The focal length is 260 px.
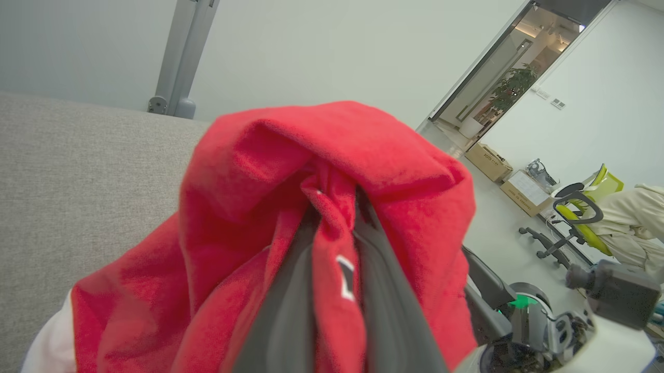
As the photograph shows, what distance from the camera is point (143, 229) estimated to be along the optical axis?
0.216 meters

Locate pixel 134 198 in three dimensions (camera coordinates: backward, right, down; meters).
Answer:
(-0.233, -0.185, 0.018)

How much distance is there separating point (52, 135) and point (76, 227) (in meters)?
0.114

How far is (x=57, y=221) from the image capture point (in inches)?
7.41

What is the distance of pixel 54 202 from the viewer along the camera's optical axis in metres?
0.196

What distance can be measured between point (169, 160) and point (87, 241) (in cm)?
12.0

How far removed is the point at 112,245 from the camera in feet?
0.640

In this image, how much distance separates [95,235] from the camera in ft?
0.639

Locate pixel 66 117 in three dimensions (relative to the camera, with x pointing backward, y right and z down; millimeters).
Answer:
(-255, -281, -66)

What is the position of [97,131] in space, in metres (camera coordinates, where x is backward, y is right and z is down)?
(-0.266, -0.253, -0.052)

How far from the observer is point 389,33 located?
27.46 inches

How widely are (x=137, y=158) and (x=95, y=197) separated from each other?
6.4 cm

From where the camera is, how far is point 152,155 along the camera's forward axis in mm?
281

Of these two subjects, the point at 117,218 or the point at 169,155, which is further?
the point at 169,155

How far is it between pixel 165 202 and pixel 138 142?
0.313ft

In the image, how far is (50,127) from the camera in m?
0.238

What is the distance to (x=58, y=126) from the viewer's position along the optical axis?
24.4 centimetres
